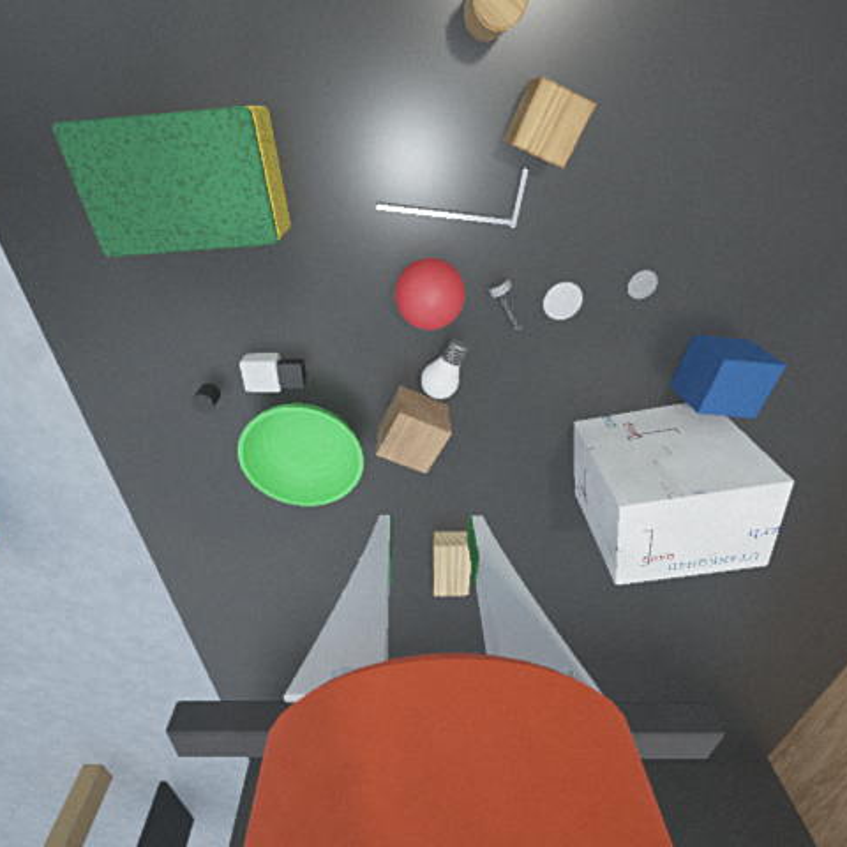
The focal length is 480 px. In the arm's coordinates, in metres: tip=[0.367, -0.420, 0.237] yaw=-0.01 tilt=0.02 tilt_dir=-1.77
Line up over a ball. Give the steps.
Ball: at (429, 293)
Spot straight below the gripper: (416, 306)
Gap right in the image ≈ 0.008 m
Gap up in the image ≈ 0.008 m
Image right, in the arm's axes = (cos(yaw), sin(yaw)) = (cos(-0.01), sin(-0.01)) = (1.000, -0.010)
Image up, in the arm's axes = (-sin(yaw), cos(yaw)) = (0.010, 1.000)
Move = gap right × image right + gap up × image up = 0.008 × (1.000, -0.010) + 0.008 × (0.010, 1.000) = (0.008, 0.008) m
Target = tip + move = (0.367, -0.420) + (0.008, 0.008) = (0.375, -0.412) m
Length of the move = √(0.008² + 0.008²) = 0.011 m
Lined up before the move (within 0.02 m)? 0.011 < 0.02, so yes
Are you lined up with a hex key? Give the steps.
Hex key: at (464, 216)
Spot straight below the gripper: (416, 306)
Gap right in the image ≈ 0.029 m
Gap up in the image ≈ 0.043 m
Image right, in the arm's axes = (cos(yaw), sin(yaw)) = (cos(-0.01), sin(-0.01)) = (1.000, -0.010)
Image up, in the arm's axes = (-sin(yaw), cos(yaw)) = (0.010, 1.000)
Move = gap right × image right + gap up × image up = 0.029 × (1.000, -0.010) + 0.043 × (0.010, 1.000) = (0.029, 0.043) m
Target = tip + move = (0.367, -0.420) + (0.029, 0.043) = (0.396, -0.377) m
Length of the move = √(0.029² + 0.043²) = 0.052 m
Lined up (within 0.02 m)? 0.052 ≥ 0.02, so no
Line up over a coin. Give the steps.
Coin: at (562, 300)
Spot straight below the gripper: (416, 306)
Gap right in the image ≈ 0.098 m
Gap up in the image ≈ -0.008 m
Image right, in the arm's axes = (cos(yaw), sin(yaw)) = (cos(-0.01), sin(-0.01)) = (1.000, -0.010)
Image up, in the arm's axes = (-sin(yaw), cos(yaw)) = (0.010, 1.000)
Move = gap right × image right + gap up × image up = 0.098 × (1.000, -0.010) + (-0.008) × (0.010, 1.000) = (0.098, -0.009) m
Target = tip + move = (0.367, -0.420) + (0.098, -0.009) = (0.465, -0.429) m
Length of the move = √(0.098² + (-0.009)²) = 0.098 m
Lined up before the move (within 0.02 m)? 0.098 ≥ 0.02, so no
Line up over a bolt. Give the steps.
Bolt: at (500, 292)
Spot straight below the gripper: (416, 306)
Gap right in the image ≈ 0.054 m
Gap up in the image ≈ 0.001 m
Image right, in the arm's axes = (cos(yaw), sin(yaw)) = (cos(-0.01), sin(-0.01)) = (1.000, -0.010)
Image up, in the arm's axes = (-sin(yaw), cos(yaw)) = (0.010, 1.000)
Move = gap right × image right + gap up × image up = 0.054 × (1.000, -0.010) + 0.001 × (0.010, 1.000) = (0.054, 0.000) m
Target = tip + move = (0.367, -0.420) + (0.054, 0.000) = (0.421, -0.420) m
Length of the move = √(0.054² + 0.000²) = 0.054 m
Lined up before the move (within 0.02 m)? 0.054 ≥ 0.02, so no
